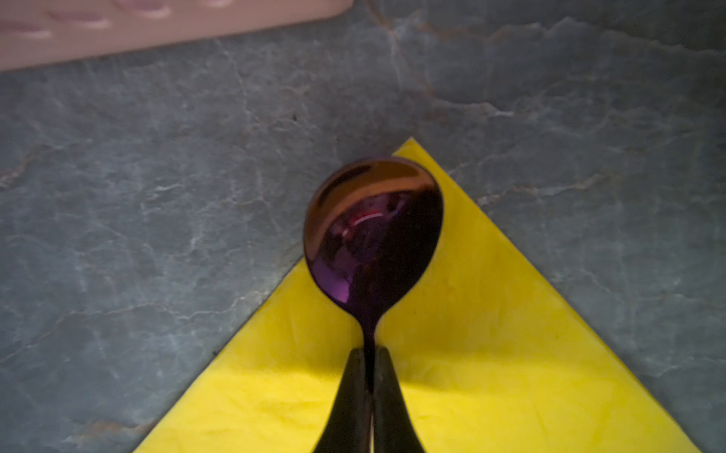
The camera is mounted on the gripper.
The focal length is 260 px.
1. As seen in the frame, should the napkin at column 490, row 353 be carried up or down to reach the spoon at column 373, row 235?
up
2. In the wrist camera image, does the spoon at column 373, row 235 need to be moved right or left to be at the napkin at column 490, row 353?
right
